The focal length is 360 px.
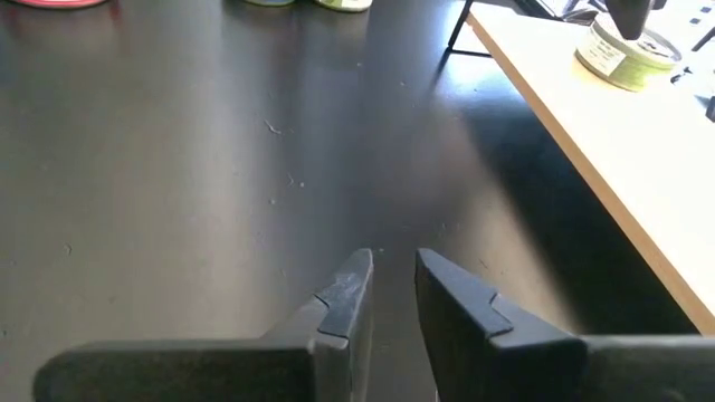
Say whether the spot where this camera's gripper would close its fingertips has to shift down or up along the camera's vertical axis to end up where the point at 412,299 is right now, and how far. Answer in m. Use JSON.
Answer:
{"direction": "down", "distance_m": 0.035}

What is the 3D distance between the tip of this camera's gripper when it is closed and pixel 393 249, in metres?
0.11

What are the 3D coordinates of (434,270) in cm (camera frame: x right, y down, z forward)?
(1.6, 1.7, 8.7)

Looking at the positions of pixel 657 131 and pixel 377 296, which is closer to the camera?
pixel 377 296

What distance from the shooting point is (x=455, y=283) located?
8.0 centimetres

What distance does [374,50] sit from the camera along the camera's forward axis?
0.36 metres

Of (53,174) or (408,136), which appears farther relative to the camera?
(408,136)

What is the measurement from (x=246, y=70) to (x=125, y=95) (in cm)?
8.7

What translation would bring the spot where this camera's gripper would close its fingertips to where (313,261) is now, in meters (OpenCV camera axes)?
(-0.039, 0.014, 0.088)

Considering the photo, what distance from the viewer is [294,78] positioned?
0.29 m

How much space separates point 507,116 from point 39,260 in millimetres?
351

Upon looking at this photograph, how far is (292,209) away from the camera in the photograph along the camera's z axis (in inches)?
8.46

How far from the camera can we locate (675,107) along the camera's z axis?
0.34 metres

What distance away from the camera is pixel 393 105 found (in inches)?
12.05

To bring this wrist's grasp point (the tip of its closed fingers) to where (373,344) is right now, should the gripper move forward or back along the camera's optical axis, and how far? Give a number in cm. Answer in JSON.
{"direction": "forward", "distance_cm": 6.8}

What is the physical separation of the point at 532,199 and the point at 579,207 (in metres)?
0.04

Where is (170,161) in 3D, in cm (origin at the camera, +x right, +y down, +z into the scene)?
(-11.6, -2.4, 21.4)

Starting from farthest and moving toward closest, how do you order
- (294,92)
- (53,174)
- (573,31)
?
(573,31) > (294,92) > (53,174)

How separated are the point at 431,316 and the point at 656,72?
14.52 inches

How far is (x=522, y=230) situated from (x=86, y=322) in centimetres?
25.0

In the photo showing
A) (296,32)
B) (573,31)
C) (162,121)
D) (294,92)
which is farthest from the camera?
(573,31)

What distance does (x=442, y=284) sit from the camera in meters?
0.08

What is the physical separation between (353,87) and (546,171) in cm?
17.7

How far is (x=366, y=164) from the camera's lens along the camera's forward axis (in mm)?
254

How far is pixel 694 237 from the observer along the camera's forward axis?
22.3 cm

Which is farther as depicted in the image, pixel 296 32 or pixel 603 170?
pixel 296 32

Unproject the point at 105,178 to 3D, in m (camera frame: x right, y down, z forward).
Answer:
(-0.142, -0.013, 0.196)
